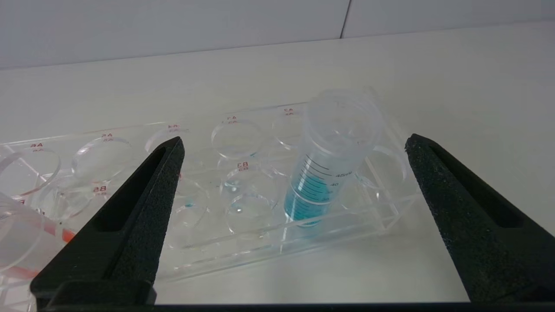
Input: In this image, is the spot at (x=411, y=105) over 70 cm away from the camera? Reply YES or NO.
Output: NO.
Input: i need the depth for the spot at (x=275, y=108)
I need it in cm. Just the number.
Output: 29.5
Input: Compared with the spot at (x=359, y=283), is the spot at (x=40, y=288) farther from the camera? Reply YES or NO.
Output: NO.
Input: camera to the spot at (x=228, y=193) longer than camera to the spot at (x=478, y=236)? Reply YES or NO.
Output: YES.
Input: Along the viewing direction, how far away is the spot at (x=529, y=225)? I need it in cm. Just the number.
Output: 7.2
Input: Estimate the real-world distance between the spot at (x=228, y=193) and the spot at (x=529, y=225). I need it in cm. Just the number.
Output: 18.9
